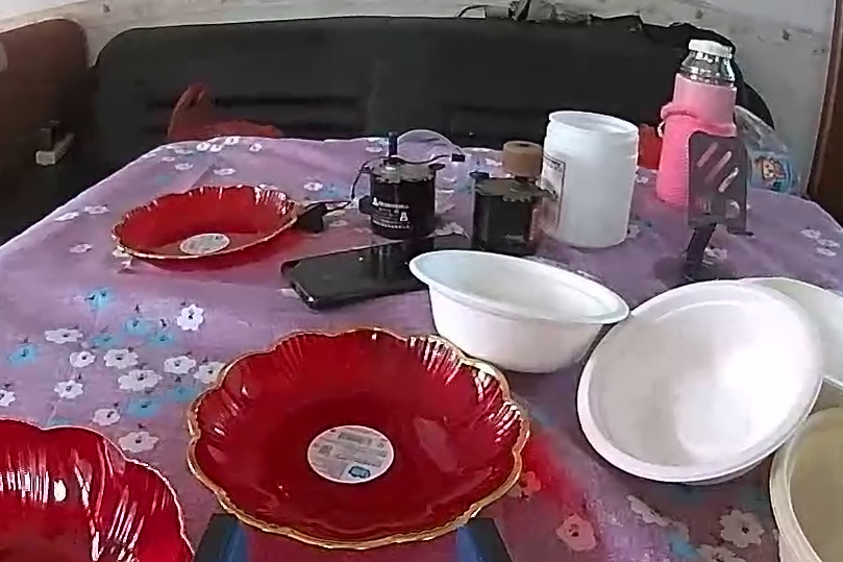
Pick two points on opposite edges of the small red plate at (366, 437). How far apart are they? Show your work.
True span ≈ 16.0 cm
Edge pixels: (192, 438), (526, 438)
Span in pixels = 526 - 192 = 334 px
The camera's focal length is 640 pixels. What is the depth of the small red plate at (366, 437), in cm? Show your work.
Distance = focal length · true span / span in pixels = 640 · 16.0 / 334 = 30.7 cm
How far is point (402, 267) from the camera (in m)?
0.48
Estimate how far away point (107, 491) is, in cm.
25.4
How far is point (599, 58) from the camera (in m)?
1.39
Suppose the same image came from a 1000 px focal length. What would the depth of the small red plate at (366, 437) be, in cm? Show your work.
Distance = focal length · true span / span in pixels = 1000 · 16.0 / 334 = 47.9 cm
